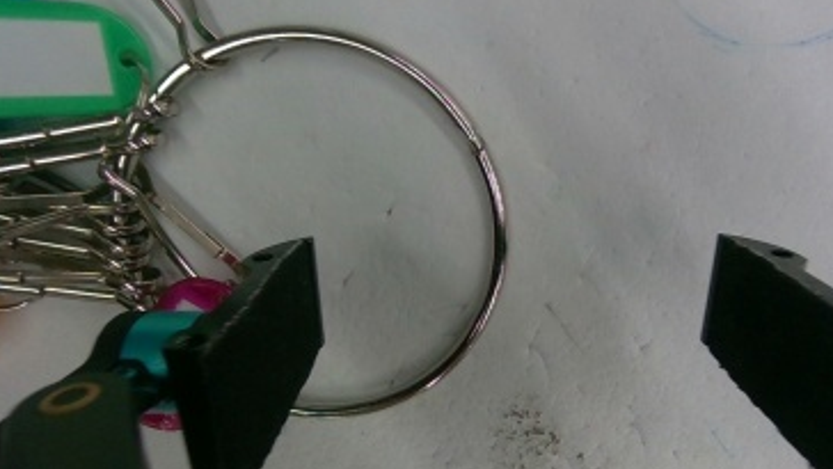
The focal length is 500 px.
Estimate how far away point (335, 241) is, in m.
0.112
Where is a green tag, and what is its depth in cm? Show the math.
Location: (58, 49)
Edge pixels: (62, 3), (62, 115)
Size in the image = 115 − 3 = 112 px
Actual size ≈ 2.1 cm
Distance = focal length × actual size ÷ size in the image = 500 × 2.1 ÷ 112 = 9.4 cm
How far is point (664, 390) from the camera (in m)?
0.121
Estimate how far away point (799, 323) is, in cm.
7.2
